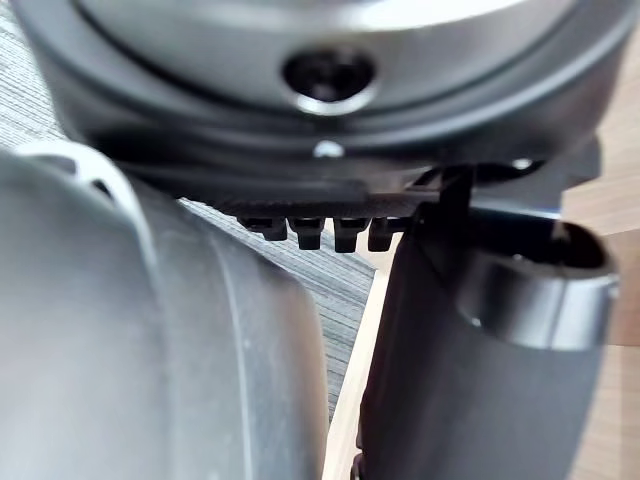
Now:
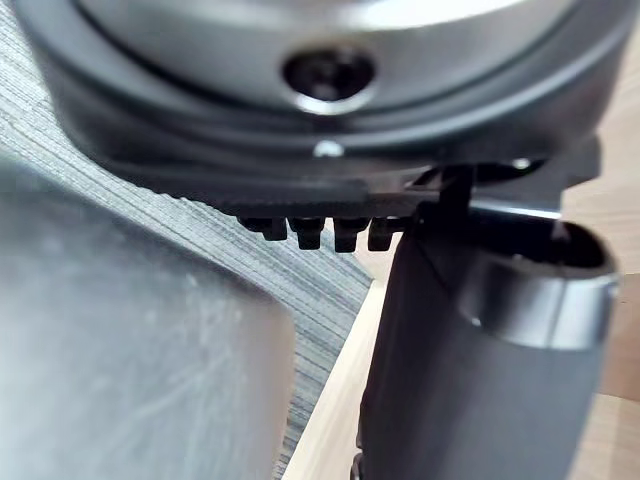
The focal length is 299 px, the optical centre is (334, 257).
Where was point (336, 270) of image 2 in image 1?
[339, 266]
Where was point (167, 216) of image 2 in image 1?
hidden
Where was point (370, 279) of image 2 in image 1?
[374, 270]
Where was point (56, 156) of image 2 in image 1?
hidden
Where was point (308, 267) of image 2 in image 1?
[311, 267]
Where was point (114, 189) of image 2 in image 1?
hidden
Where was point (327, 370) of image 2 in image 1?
[345, 361]
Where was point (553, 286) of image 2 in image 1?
on the gripper
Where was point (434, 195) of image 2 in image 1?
on the gripper
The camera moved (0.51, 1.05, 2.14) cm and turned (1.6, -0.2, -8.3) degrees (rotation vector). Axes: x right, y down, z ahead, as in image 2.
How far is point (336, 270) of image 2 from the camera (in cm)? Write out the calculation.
In image 1: (339, 266)
Lens distortion: small
With the camera's turn undone = (339, 266) rotated by (-1.6, 0.2, 8.3) degrees = (338, 275)
Parallax in y = 275 - 270 = 5 px, too small to triangulate
Depth by eye ≈ 59.3 cm
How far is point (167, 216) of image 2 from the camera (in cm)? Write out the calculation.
In image 1: hidden, so can't triangulate
Depth by eye ≈ 47.4 cm
